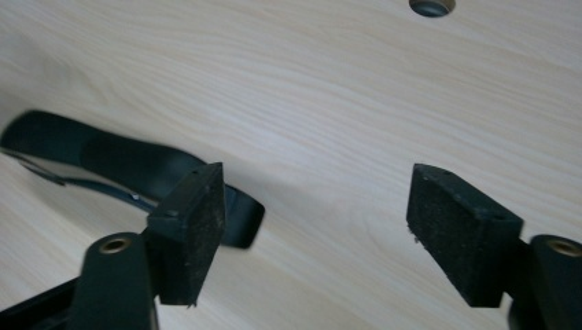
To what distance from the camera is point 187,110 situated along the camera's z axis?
0.994ft

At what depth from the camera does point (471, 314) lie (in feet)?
0.681

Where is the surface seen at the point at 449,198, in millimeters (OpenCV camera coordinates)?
(43, 9, 80)

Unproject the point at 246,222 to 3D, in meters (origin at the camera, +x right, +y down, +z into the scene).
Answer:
(-0.035, 0.046, 0.239)

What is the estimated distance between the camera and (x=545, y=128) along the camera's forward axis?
0.842ft

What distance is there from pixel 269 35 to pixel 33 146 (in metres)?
0.243

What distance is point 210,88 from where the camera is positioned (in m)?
0.311

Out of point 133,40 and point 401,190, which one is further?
point 133,40

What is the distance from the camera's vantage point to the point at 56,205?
27.5cm

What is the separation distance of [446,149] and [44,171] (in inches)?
13.96

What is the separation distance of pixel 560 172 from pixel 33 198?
0.466m

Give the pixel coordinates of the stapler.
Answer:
(124,165)

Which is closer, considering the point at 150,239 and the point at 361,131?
the point at 150,239

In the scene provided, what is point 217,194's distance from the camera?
9.2 centimetres

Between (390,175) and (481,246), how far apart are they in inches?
7.45

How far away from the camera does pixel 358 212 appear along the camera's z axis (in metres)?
0.244

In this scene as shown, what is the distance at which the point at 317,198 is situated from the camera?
25.2 cm

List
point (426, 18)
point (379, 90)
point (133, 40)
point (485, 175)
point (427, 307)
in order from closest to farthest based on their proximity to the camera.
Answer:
point (427, 307) → point (485, 175) → point (379, 90) → point (426, 18) → point (133, 40)
